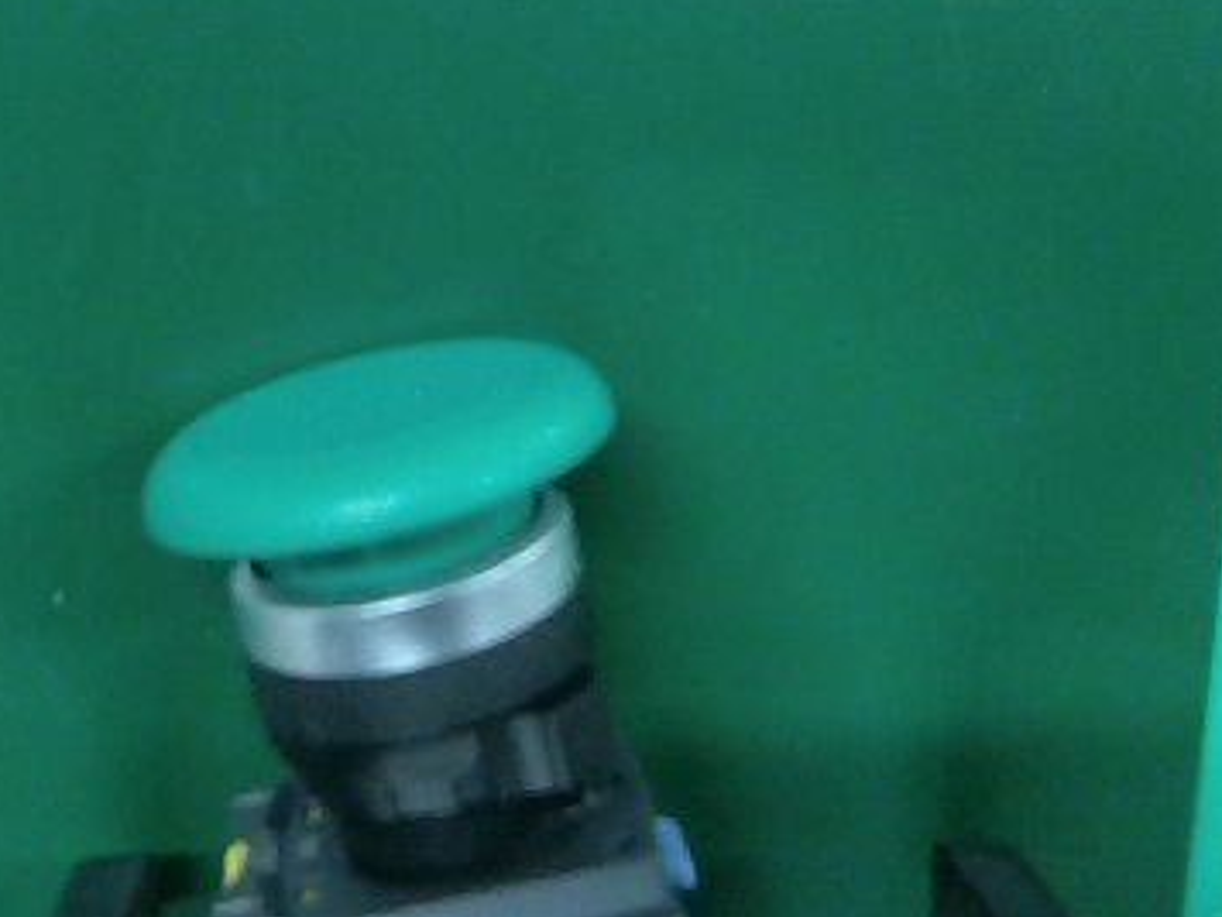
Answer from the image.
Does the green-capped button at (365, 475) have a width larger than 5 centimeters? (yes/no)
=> no
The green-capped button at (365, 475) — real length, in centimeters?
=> Somewhere around 4.1 centimeters.
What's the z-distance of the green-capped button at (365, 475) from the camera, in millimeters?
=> Its depth is about 128 millimeters.
